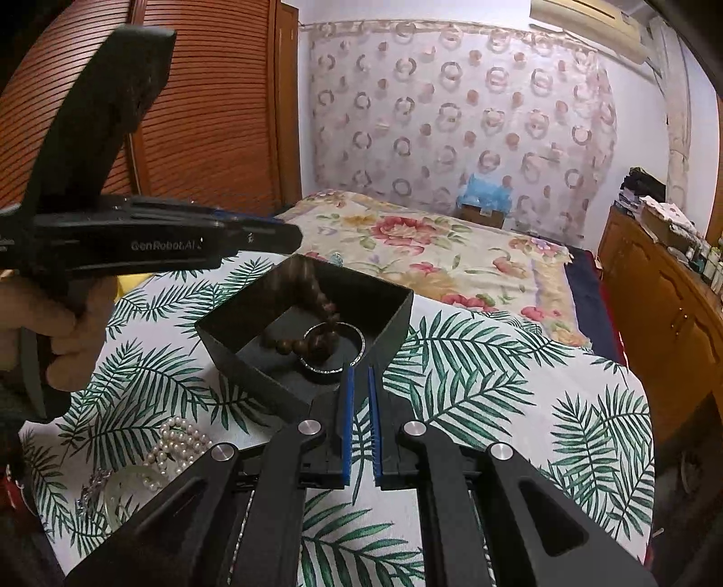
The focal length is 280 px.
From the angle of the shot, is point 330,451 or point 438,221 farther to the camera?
point 438,221

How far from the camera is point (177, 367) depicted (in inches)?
8.79

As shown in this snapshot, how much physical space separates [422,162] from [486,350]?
6.297 ft

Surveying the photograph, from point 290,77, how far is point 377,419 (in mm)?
2303

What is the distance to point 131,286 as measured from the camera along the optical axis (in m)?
0.468

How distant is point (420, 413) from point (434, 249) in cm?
90.2

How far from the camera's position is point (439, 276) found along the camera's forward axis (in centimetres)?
85.8

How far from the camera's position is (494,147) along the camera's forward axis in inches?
60.11

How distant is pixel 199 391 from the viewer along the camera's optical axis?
8.08 inches

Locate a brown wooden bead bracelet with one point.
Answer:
[319,348]

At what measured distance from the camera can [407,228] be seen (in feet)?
3.804

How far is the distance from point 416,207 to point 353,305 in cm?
196.0

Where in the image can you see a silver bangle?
(359, 335)

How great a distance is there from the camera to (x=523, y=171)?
151.4cm

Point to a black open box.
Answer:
(384, 312)

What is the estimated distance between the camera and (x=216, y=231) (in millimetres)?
89

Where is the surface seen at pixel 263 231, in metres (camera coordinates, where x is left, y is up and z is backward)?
(0.052, 0.039, -0.139)

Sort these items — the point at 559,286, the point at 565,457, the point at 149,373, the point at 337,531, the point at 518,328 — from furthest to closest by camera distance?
the point at 559,286, the point at 518,328, the point at 149,373, the point at 565,457, the point at 337,531

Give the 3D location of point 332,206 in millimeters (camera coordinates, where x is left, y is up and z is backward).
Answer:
(135, 475, -1282)

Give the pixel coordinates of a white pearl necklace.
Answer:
[179,445]

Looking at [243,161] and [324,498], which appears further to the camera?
[243,161]
